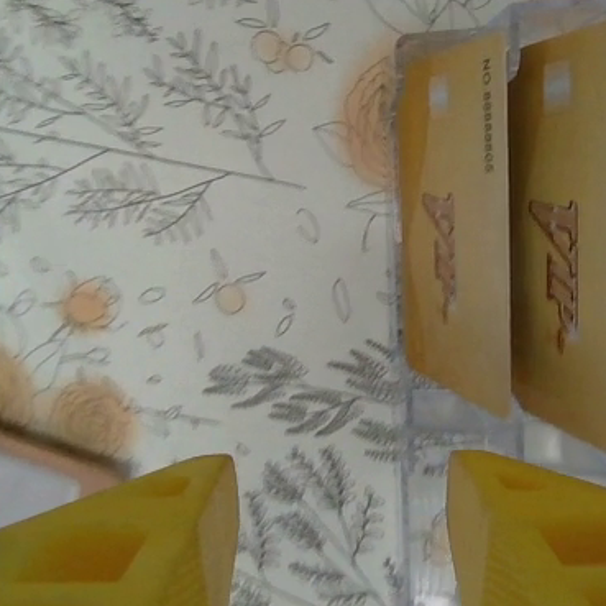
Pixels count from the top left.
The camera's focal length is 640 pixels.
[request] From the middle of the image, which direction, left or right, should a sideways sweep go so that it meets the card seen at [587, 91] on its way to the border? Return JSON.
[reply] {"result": "right"}
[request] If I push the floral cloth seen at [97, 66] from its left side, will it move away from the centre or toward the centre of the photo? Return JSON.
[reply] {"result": "toward the centre"}
